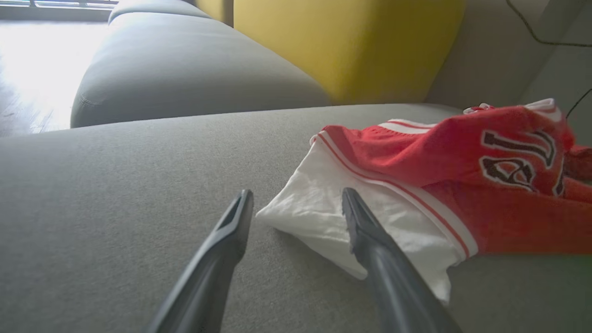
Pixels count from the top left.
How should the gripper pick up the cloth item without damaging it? Pinch a fold gently and lift slowly.
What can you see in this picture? A red and white garment with dark lettering lies on a grey cushioned surface, with a yellow cushion behind it and two gripper fingers in front.
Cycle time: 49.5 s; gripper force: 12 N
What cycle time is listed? 49.5 s
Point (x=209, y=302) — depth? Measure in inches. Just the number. 2.5
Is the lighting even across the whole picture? No, the top left corner is very bright while the rest is softly lit.
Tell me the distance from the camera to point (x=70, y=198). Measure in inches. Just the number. 6.2
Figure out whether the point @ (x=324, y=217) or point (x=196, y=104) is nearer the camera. point @ (x=324, y=217)
